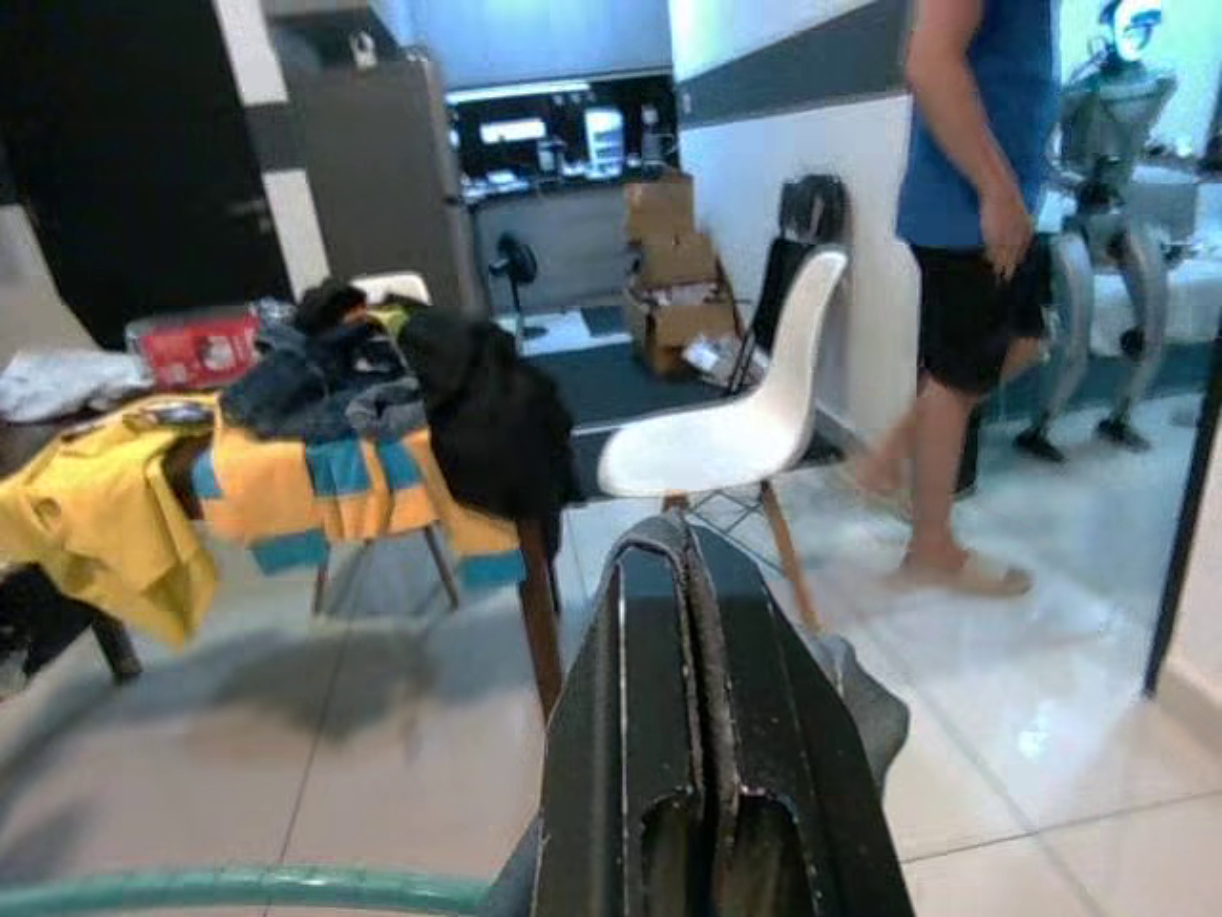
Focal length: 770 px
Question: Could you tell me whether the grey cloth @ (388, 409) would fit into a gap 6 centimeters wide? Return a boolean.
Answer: False

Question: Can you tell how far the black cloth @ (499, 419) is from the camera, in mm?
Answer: Roughly 946 millimeters.

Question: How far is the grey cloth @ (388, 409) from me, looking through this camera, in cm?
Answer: Roughly 93.2 centimeters.

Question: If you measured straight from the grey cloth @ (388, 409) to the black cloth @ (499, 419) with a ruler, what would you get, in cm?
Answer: Roughly 13.3 centimeters.

